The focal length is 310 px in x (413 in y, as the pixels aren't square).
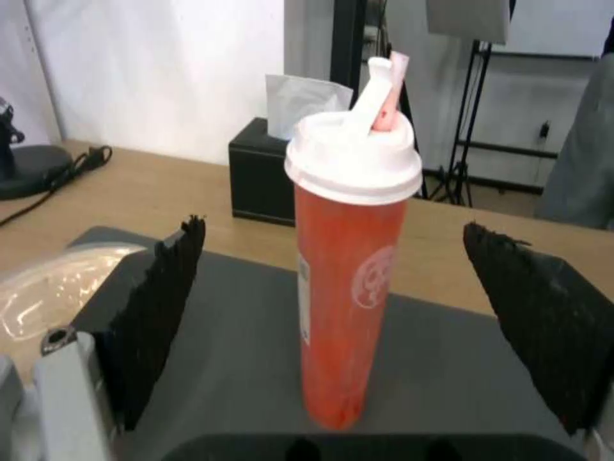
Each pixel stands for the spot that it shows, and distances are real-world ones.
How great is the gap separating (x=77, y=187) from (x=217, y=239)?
0.300 metres

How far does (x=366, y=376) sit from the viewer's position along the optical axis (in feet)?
0.841

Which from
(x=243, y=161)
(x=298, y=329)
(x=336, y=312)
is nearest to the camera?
(x=336, y=312)

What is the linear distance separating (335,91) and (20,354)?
16.50 inches

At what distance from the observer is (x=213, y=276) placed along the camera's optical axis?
0.409 m

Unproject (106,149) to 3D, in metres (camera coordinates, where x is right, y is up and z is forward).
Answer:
(-0.441, 0.132, 0.674)

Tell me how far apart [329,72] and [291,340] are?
0.633m

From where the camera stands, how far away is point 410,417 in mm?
287

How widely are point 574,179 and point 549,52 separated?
1.536 meters

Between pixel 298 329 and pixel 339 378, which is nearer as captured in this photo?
pixel 339 378

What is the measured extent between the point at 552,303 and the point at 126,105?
0.760m

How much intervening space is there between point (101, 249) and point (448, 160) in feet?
8.571

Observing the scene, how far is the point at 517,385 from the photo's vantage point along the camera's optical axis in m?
0.316

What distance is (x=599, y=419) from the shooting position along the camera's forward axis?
7.5cm

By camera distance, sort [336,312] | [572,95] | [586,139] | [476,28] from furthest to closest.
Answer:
[572,95] > [476,28] > [586,139] > [336,312]

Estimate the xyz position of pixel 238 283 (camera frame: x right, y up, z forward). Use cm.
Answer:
(-8.9, -5.3, 40.2)

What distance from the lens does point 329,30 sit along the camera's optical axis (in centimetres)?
76.4

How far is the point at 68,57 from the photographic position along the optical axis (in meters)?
0.648

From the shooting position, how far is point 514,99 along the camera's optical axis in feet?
7.168

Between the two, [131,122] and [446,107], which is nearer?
[131,122]

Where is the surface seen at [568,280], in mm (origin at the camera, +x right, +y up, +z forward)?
(74, -11, 86)

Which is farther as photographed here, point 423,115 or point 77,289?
point 423,115

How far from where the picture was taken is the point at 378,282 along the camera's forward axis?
209 mm
